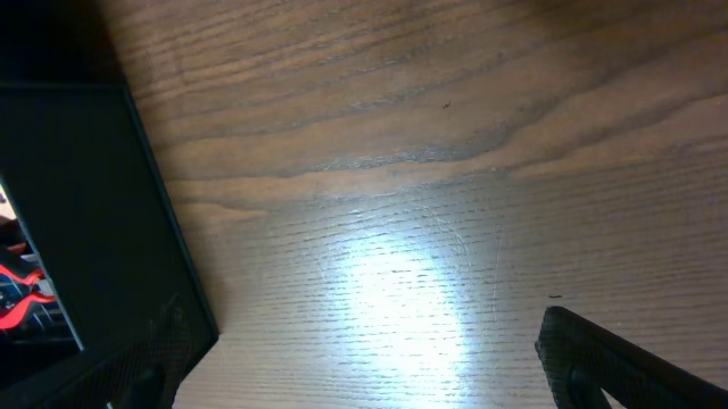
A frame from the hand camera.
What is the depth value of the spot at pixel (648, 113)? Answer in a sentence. The depth is 6.4 inches.
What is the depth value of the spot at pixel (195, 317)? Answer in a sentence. The depth is 9.8 inches.
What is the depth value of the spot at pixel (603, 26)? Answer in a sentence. The depth is 6.2 inches.
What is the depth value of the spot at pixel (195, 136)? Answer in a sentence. The depth is 8.8 inches.
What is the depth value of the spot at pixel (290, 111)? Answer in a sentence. The depth is 8.0 inches.
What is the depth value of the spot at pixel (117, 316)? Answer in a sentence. The depth is 7.9 inches.
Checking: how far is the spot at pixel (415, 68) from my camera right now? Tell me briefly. Depth: 7.1 inches.
